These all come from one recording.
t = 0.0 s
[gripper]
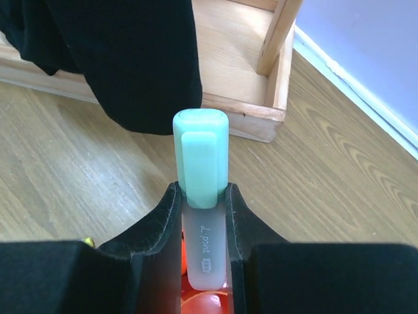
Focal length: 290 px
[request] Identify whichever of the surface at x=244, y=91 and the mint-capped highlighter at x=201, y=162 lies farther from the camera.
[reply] The more distant is the surface at x=244, y=91.
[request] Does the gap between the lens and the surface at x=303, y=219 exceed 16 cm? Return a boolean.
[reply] True
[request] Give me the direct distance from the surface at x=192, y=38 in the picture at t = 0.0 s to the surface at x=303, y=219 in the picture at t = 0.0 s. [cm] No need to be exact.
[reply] Roughly 23 cm.
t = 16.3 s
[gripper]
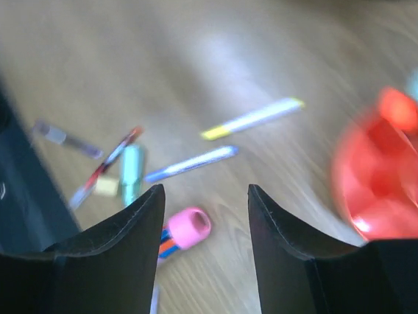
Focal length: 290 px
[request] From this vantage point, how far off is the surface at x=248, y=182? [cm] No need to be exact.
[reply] Depth: 36 cm.
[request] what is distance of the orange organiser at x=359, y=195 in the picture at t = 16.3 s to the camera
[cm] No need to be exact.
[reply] About 26 cm.
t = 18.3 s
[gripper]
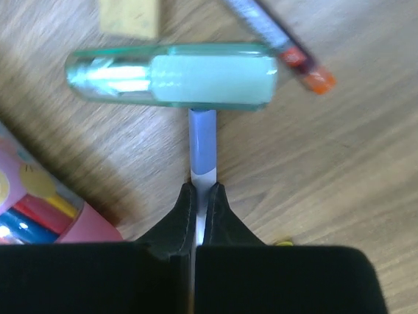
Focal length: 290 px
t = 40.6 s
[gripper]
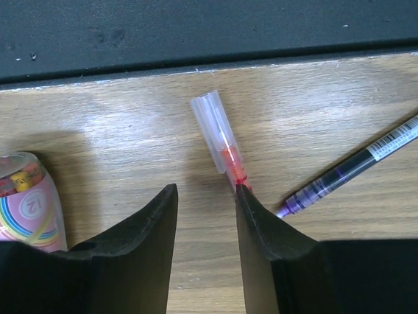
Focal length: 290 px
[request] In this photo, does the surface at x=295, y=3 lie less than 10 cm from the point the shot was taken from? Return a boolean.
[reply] False
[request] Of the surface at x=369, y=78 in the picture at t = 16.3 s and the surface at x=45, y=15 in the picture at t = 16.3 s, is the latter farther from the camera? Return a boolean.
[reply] True
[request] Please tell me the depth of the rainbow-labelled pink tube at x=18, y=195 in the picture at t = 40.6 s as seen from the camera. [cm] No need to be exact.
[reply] The depth is 14 cm.
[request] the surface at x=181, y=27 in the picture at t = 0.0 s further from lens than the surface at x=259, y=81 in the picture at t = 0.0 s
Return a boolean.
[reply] False
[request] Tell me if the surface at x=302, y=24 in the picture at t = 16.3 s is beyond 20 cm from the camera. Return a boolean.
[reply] True
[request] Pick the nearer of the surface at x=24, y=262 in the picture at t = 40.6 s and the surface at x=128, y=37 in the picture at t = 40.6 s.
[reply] Going with the surface at x=24, y=262 in the picture at t = 40.6 s.
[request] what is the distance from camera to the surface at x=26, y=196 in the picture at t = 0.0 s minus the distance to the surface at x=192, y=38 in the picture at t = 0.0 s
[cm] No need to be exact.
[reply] About 11 cm further away.
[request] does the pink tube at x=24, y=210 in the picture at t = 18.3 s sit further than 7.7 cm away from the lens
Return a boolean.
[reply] True
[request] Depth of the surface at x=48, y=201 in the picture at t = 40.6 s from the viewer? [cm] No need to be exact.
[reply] Approximately 15 cm.
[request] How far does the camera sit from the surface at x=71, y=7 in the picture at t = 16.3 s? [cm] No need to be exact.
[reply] Looks like 42 cm.
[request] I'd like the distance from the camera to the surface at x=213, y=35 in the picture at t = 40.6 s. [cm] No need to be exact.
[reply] It's roughly 14 cm from the lens.
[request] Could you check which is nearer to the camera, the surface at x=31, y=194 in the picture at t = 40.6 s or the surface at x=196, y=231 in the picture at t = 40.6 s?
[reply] Pretty sure it's the surface at x=31, y=194 in the picture at t = 40.6 s.
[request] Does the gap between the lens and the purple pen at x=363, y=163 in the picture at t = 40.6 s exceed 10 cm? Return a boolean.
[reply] True
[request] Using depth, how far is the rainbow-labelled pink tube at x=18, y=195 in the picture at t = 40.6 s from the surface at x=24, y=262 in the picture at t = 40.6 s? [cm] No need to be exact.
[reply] About 12 cm.
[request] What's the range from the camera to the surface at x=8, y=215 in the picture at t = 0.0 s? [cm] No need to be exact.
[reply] About 29 cm.
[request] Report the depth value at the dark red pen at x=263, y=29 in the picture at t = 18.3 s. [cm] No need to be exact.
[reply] It's roughly 11 cm from the lens.
